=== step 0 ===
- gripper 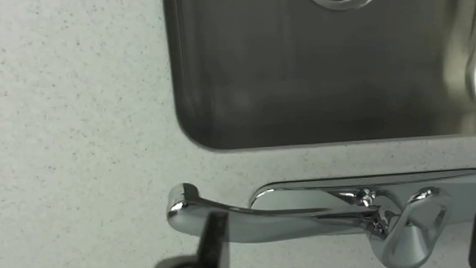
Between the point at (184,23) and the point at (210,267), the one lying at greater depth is the point at (184,23).
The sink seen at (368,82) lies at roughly 550 millimeters from the camera.
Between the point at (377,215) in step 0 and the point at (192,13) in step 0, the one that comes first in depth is the point at (377,215) in step 0.
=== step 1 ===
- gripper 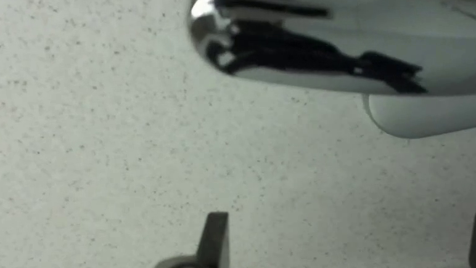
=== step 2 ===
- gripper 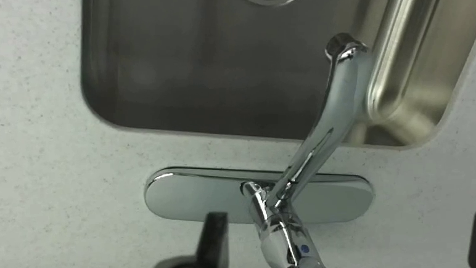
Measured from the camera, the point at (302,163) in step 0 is 440 millimeters away.
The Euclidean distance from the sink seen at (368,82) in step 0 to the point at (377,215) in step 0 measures 203 millimeters.
